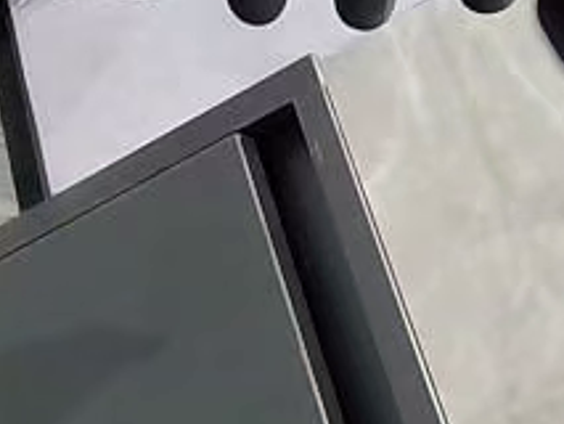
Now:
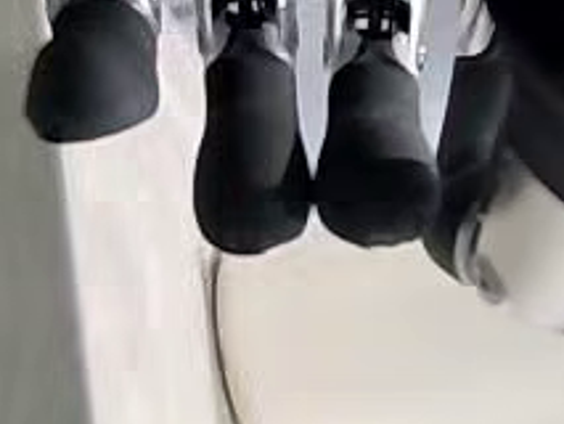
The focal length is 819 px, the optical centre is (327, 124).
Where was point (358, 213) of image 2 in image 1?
moved
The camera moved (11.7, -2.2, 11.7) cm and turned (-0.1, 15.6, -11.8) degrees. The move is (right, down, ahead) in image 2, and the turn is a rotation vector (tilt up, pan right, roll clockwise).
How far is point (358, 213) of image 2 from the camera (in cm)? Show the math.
Match in image 1: it moved, so can't triangulate
Estimated depth ≈ 12.8 cm
